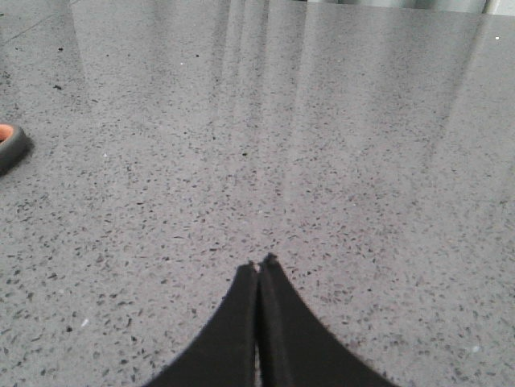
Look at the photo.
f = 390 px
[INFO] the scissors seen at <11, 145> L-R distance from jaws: 140 mm left
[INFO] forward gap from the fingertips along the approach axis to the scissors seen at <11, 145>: 123 mm
